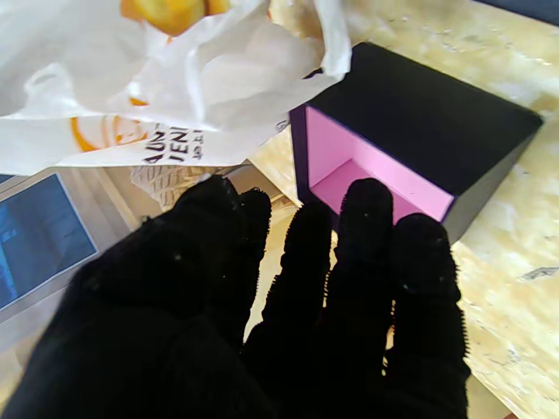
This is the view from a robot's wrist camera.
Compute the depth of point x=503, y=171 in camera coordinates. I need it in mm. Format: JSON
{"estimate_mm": 198}

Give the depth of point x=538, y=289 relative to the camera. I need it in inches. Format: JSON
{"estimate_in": 9.9}

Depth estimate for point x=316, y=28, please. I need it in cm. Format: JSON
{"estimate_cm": 27.7}

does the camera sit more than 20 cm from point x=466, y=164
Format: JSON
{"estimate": false}

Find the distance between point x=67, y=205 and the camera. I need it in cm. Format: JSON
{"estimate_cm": 58.6}

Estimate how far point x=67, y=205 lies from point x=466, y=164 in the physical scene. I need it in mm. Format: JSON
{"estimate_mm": 659}

